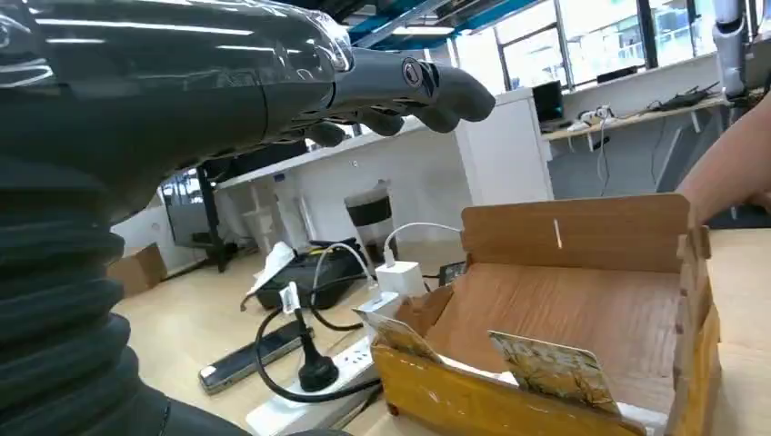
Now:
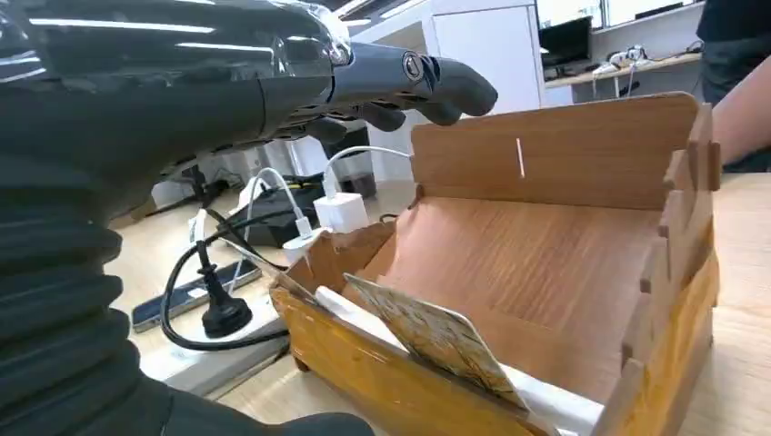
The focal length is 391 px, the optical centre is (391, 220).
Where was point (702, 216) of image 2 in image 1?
[702, 279]
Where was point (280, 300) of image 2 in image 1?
[383, 354]
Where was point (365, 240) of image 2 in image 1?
[433, 301]
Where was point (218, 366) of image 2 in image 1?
[321, 416]
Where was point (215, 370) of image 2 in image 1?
[319, 419]
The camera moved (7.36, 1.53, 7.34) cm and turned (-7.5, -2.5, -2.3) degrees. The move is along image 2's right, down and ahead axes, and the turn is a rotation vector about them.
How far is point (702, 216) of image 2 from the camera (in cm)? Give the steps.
Same point in image 1: (702, 279)
Lens distortion: small
Corrected for the turn = (702, 279) rotated by (7.5, 2.5, 2.3) degrees = (725, 242)
Shift in y = 242 - 216 = 26 px
Pixels from centre = 242 - 220 = 22 px
Depth = (focal length × move down - pixels from centre × move ahead) / shift = (391 × 1.53 - 22 × 7.34) / 26 = (598.23 - 161.48) / 26 = 436.75 / 26 = 16.8 cm
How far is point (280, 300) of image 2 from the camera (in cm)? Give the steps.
Same point in image 1: (383, 354)
Lens distortion: small
Corrected for the turn = (383, 354) rotated by (7.5, 2.5, 2.3) degrees = (396, 299)
Shift in x = 396 - 280 = 116 px
Pixels from centre = 396 - 391 = 5 px
Depth = (focal length × move right - pixels from centre × move ahead) / shift = (391 × 7.36 - 5 × 7.34) / 116 = (2877.76 - 36.7) / 116 = 2841.06 / 116 = 24.5 cm
